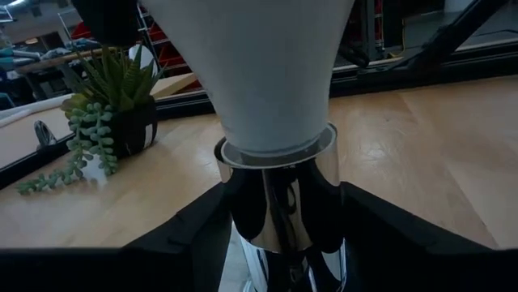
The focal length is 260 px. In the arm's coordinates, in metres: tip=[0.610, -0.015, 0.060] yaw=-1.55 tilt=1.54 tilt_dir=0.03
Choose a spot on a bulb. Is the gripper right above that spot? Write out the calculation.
Bulb: at (259, 73)
Spot straight below the gripper: (300, 276)
Error right in the image ≈ -0.001 m
Error up in the image ≈ -0.031 m (measured in the arm's xy plane; from this camera angle, the point appears above the landing spot)
Image right, in the arm's axes = (cos(yaw), sin(yaw)) = (cos(-1.55), sin(-1.55)) = (0.021, -1.000)
Image up, in the arm's axes = (-sin(yaw), cos(yaw)) = (1.000, 0.021)
Move = error right × image right + error up × image up = -0.001 × (0.021, -1.000) + (-0.031) × (1.000, 0.021) = (-0.031, 0.000) m
Target = tip + move = (0.610, -0.015) + (-0.031, 0.000) = (0.579, -0.015) m
Distance to move = √((-0.031)² + 0.000²) = 0.031 m
Lined up (within 0.02 m)? 0.031 ≥ 0.02, so no
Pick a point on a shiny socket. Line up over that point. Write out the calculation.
Shiny socket: at (282, 202)
Spot straight below the gripper: (300, 276)
Error right in the image ≈ -0.001 m
Error up in the image ≈ -0.028 m (measured in the arm's xy plane; from this camera angle, the point appears above the landing spot)
Image right, in the arm's axes = (cos(yaw), sin(yaw)) = (cos(-1.55), sin(-1.55)) = (0.021, -1.000)
Image up, in the arm's axes = (-sin(yaw), cos(yaw)) = (1.000, 0.021)
Move = error right × image right + error up × image up = -0.001 × (0.021, -1.000) + (-0.028) × (1.000, 0.021) = (-0.028, 0.000) m
Target = tip + move = (0.610, -0.015) + (-0.028, 0.000) = (0.582, -0.015) m
Distance to move = √((-0.028)² + 0.000²) = 0.028 m
Already lined up (within 0.02 m)? 0.028 ≥ 0.02, so no
